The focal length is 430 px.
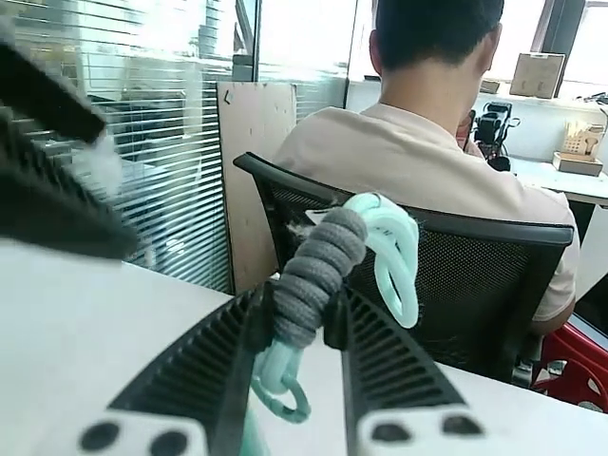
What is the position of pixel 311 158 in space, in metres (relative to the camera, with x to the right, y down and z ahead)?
(-0.005, -0.108, 0.659)

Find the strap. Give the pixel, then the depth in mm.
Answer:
(309,275), 130 mm

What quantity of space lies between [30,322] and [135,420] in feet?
1.908

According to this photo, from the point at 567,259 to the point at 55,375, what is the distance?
2.255 ft

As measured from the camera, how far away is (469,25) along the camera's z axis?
23.41 inches

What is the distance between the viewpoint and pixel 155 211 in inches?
47.80

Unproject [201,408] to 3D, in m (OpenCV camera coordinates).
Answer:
(-0.021, 0.034, 0.081)

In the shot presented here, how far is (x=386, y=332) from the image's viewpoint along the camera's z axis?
106 mm

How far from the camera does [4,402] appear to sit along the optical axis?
423 millimetres

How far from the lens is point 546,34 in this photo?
244.3 centimetres

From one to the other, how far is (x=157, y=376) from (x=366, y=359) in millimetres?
44

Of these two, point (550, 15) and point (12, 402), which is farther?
point (550, 15)

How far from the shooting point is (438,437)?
0.231 feet

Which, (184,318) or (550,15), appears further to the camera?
(550,15)

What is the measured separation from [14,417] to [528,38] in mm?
2897

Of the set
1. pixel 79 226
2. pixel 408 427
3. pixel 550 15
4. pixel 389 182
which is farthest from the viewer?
pixel 550 15

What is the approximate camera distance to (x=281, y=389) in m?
0.128

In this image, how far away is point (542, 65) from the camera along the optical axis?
2.384 meters
